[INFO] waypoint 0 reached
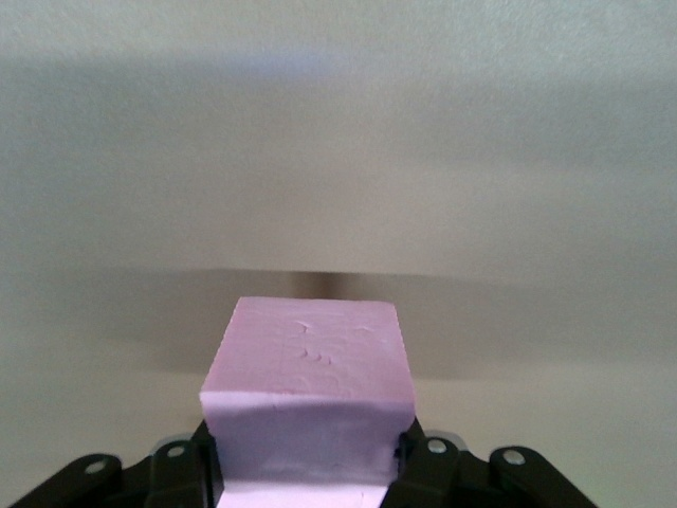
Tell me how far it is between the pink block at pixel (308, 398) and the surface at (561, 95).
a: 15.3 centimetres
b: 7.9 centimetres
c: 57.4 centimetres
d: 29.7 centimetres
a: 15.3 centimetres
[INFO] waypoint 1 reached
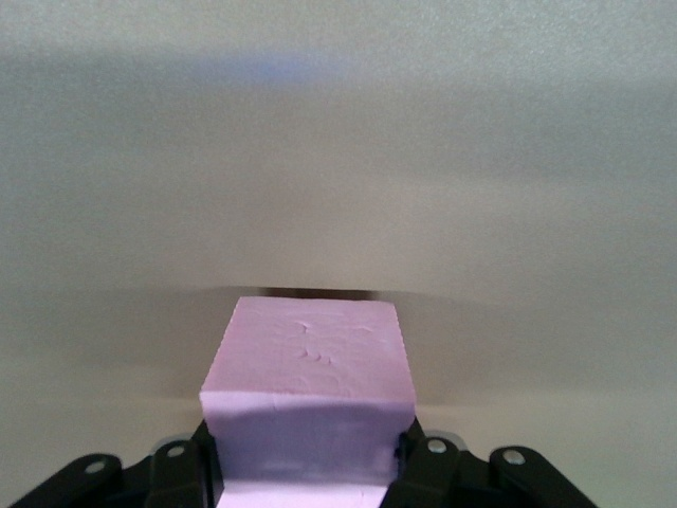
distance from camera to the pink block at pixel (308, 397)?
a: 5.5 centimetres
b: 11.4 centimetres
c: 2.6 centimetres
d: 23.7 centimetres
b: 11.4 centimetres
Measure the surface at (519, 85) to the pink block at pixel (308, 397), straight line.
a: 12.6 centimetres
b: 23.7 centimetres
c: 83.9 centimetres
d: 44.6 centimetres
a: 12.6 centimetres
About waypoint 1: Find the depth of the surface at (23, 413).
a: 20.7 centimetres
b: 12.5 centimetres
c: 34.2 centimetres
a: 20.7 centimetres
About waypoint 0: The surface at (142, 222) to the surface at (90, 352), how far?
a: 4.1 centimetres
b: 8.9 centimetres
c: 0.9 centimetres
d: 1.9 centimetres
b: 8.9 centimetres
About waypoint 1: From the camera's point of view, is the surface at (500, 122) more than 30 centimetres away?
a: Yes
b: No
b: No
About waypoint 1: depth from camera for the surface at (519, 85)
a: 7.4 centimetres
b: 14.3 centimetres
b: 14.3 centimetres
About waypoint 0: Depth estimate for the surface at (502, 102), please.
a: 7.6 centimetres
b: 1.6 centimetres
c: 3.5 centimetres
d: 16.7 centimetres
d: 16.7 centimetres
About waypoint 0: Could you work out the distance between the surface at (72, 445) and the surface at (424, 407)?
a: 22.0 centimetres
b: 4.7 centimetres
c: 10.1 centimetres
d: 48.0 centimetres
a: 22.0 centimetres
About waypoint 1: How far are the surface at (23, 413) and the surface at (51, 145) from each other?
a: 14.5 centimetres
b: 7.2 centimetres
a: 14.5 centimetres
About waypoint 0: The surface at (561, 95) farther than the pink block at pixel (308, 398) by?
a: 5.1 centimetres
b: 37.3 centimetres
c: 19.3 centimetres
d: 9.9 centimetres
a: 5.1 centimetres
